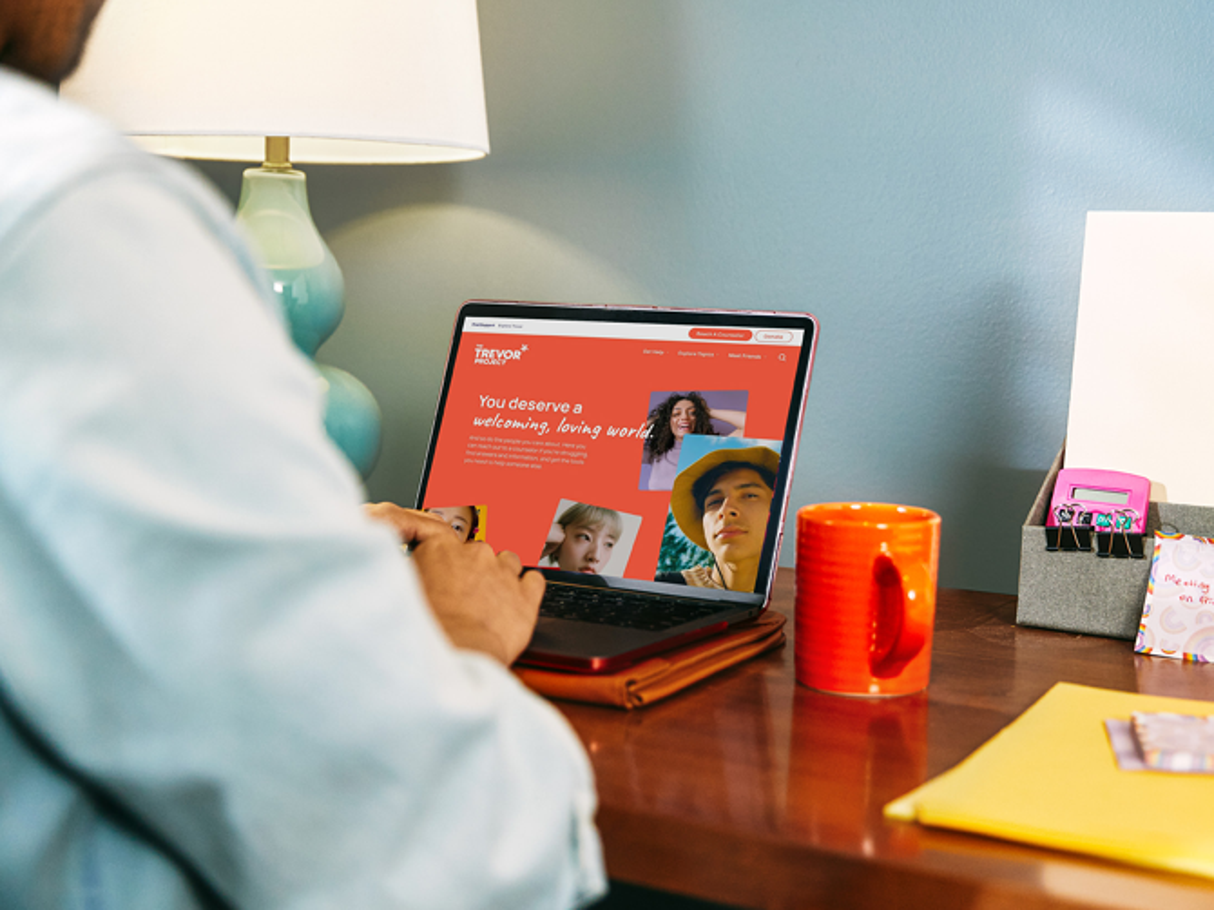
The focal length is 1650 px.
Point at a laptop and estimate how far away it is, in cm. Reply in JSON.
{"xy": [624, 464], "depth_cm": 124.3}
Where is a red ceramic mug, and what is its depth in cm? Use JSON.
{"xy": [865, 597], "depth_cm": 100.4}
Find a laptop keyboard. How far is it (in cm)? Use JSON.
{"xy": [622, 608], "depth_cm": 113.1}
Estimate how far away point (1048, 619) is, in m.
1.145
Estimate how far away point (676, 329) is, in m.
1.261
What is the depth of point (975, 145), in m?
1.322
